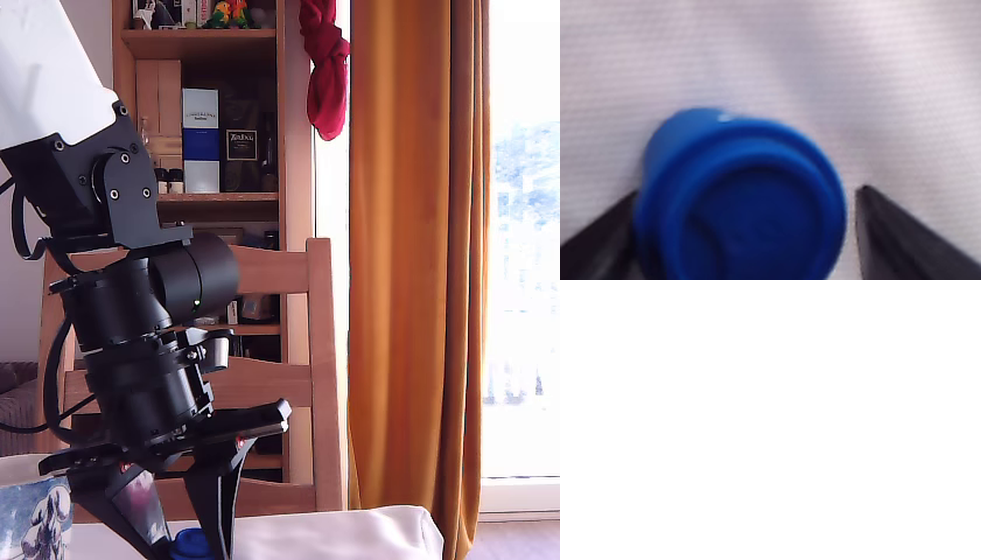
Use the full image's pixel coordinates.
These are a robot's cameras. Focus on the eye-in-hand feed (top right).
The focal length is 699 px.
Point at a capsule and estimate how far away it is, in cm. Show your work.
Position in the image: (741, 219)
Endpoints: (635, 202), (843, 245)
Size in the image = sqrt((843 - 635)**2 + (245 - 202)**2) = 212 px
Actual size ~ 3.5 cm
Depth = focal length * actual size / size in the image = 699 * 3.5 / 212 = 11.5 cm
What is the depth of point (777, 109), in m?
0.159
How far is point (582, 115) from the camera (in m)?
0.149
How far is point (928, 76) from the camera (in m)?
0.165
